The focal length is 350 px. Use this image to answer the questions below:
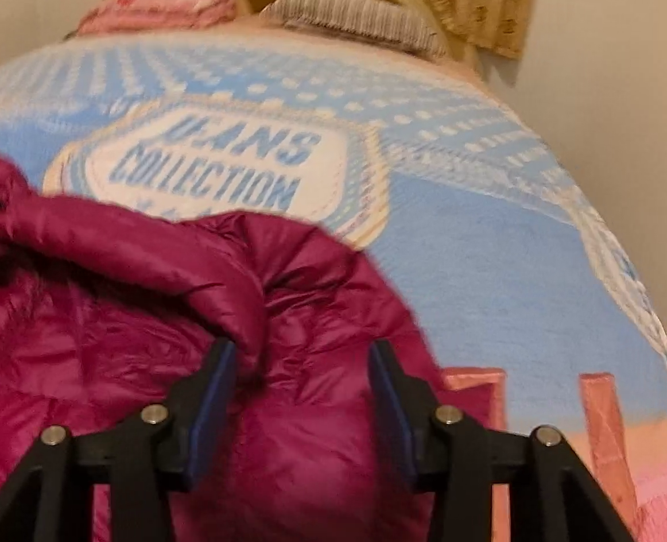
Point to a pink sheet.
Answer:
[654, 498]

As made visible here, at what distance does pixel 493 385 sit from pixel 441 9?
151.6cm

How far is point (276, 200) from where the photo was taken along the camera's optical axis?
28.6 centimetres

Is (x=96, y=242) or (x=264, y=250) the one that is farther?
(x=264, y=250)

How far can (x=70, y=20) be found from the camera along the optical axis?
3.800ft

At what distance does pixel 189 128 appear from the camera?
0.351 metres

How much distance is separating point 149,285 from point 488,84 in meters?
1.719

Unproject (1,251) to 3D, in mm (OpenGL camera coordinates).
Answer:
(-204, 10, -145)

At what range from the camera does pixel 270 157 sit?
0.329 metres

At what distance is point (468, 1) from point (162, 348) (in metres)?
1.607

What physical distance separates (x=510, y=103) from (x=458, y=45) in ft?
1.301

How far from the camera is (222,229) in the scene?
0.196 metres

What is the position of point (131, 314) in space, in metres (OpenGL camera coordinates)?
(-0.103, -0.023, -0.158)

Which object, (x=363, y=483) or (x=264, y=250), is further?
(x=264, y=250)

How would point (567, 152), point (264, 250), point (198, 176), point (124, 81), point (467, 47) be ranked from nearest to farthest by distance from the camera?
1. point (264, 250)
2. point (198, 176)
3. point (124, 81)
4. point (467, 47)
5. point (567, 152)

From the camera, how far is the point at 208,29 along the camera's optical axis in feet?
2.916

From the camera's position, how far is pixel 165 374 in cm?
14.3

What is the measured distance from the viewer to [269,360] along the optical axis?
16.4 centimetres
